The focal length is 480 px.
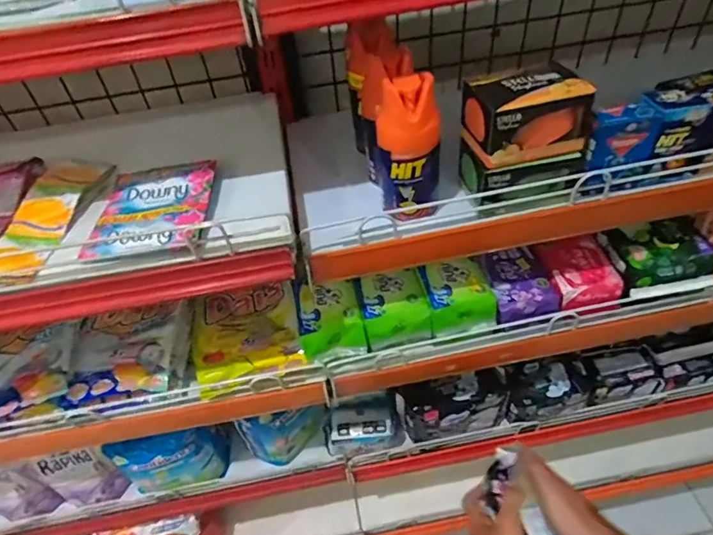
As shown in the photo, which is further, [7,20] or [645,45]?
[645,45]

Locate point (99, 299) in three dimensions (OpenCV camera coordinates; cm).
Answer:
(-25.7, 3.2, 48.2)

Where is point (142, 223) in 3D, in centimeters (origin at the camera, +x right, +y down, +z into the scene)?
(-21.5, -4.4, 48.5)

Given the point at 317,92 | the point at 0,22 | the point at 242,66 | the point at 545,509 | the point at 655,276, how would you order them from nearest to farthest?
the point at 0,22 < the point at 545,509 < the point at 655,276 < the point at 242,66 < the point at 317,92

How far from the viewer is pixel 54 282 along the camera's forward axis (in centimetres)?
46.4

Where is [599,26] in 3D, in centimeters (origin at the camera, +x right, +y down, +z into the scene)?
(37.9, -37.6, 76.1)

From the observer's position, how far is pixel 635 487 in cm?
102.8

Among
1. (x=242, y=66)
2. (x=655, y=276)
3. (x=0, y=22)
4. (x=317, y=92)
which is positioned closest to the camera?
(x=0, y=22)

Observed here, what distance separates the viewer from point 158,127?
700mm

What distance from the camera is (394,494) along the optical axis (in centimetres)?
103.0

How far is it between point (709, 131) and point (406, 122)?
320 mm

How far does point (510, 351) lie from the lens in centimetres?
66.5

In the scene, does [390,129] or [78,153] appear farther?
[78,153]

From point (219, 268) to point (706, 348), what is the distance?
32.94 inches

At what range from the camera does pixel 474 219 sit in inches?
20.88

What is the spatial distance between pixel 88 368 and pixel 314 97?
50.9cm

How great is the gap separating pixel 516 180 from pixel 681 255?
29.1 cm

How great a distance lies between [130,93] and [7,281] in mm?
356

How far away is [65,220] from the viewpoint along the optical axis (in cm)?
50.8

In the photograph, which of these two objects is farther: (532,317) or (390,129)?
(532,317)

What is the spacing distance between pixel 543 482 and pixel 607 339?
0.852 feet

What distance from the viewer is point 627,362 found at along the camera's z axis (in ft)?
2.701

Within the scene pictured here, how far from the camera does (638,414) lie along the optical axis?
0.889 metres
